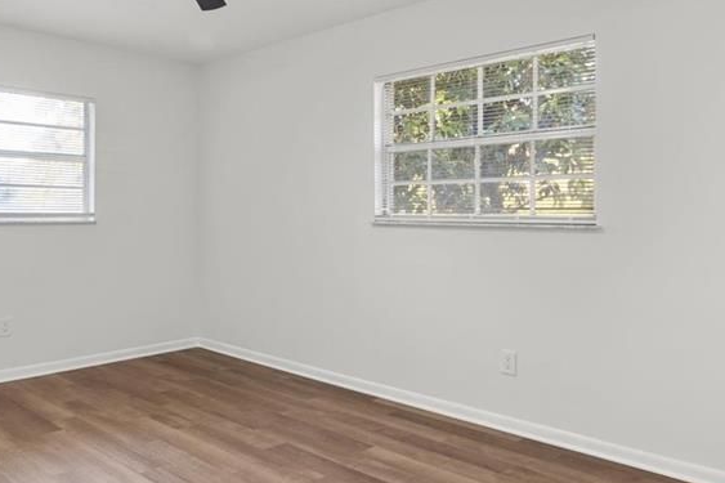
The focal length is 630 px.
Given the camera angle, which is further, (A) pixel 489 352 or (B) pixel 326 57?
(B) pixel 326 57

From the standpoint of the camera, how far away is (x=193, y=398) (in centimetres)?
397

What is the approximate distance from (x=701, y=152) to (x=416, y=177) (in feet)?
5.05

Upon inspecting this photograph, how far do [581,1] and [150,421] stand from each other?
10.6 ft

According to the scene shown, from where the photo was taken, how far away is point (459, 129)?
3946 millimetres

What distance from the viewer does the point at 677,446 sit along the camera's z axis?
10.5 ft

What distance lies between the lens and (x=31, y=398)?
149 inches

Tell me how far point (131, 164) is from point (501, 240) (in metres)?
3.02

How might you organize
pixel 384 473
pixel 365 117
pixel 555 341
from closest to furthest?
1. pixel 384 473
2. pixel 555 341
3. pixel 365 117

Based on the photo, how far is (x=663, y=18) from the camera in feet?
10.5

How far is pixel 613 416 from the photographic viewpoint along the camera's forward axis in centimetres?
338

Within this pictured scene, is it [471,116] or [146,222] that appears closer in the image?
[471,116]

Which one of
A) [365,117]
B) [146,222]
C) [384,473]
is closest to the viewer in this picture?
[384,473]

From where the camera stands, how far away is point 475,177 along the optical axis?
3.86 m

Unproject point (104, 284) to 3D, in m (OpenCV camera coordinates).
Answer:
(-2.08, 0.34, 4.80)

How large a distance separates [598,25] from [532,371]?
5.97 ft

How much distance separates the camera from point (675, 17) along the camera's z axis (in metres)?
3.18

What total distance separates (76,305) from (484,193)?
310 cm

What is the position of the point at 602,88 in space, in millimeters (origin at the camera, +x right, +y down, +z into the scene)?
(1156, -767, 3388)

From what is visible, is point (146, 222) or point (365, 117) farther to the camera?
point (146, 222)

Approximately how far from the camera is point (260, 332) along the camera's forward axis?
504cm

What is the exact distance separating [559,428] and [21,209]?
381 cm

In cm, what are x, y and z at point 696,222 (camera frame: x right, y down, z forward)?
(146, -9, 314)
